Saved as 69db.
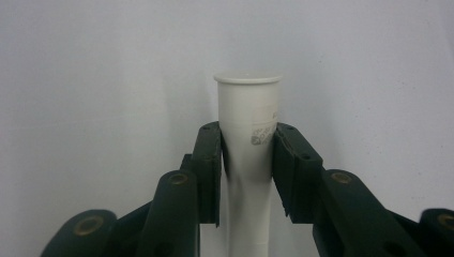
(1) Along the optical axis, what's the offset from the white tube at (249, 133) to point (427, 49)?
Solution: 0.083 meters
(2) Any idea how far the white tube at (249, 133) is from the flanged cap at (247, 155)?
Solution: 0.009 meters
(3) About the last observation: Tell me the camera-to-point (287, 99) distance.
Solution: 0.154 meters
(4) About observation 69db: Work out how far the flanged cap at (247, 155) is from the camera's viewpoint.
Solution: 0.091 meters
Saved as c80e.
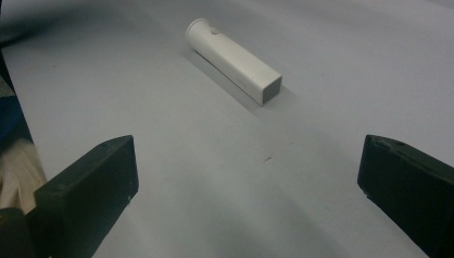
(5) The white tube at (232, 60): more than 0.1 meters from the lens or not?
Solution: yes
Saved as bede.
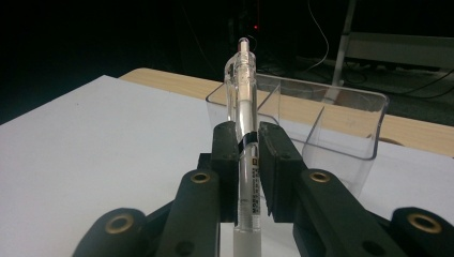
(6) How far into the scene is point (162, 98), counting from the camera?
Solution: 0.414 meters
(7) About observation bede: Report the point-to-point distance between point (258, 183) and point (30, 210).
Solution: 0.274 meters
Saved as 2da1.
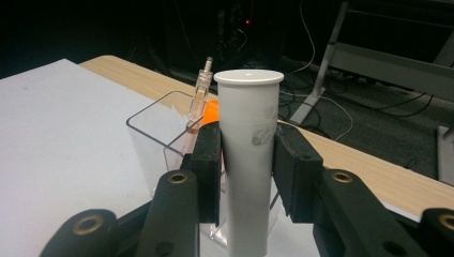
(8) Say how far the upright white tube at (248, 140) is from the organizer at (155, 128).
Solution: 0.143 meters
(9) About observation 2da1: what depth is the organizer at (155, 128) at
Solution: 0.212 meters
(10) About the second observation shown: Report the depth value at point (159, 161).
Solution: 0.156 meters
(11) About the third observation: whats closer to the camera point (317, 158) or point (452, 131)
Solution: point (317, 158)
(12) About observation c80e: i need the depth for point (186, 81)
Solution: 0.193 meters
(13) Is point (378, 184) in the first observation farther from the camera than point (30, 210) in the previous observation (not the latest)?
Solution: no
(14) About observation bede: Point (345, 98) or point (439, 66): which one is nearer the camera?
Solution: point (345, 98)
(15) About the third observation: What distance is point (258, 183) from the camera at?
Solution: 0.097 meters
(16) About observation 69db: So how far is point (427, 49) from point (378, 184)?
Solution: 0.109 meters
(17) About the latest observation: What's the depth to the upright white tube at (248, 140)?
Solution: 0.089 meters
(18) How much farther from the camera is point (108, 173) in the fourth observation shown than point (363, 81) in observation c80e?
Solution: 0.100 meters
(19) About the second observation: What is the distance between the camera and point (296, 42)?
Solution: 0.202 meters
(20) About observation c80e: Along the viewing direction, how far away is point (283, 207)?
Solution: 0.131 meters
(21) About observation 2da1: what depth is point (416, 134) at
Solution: 1.368 meters
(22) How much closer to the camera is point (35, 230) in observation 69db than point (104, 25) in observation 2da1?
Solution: 1.106 meters
